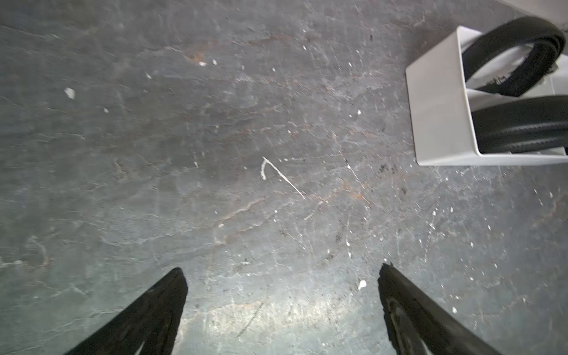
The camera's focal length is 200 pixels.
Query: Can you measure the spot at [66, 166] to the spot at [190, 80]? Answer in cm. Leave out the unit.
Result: 14.1
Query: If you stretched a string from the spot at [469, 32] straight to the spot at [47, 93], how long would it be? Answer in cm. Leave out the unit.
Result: 48.6
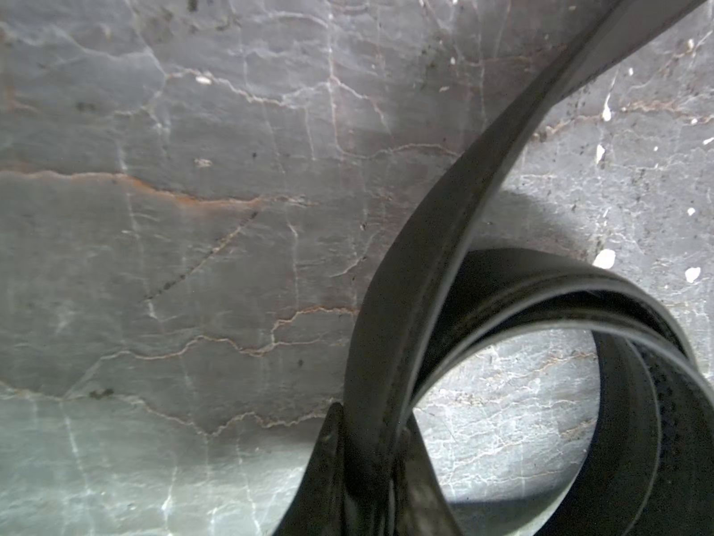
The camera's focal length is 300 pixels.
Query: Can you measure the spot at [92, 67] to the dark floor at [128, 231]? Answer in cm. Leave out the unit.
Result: 3.7
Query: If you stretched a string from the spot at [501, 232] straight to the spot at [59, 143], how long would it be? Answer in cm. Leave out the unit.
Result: 12.6
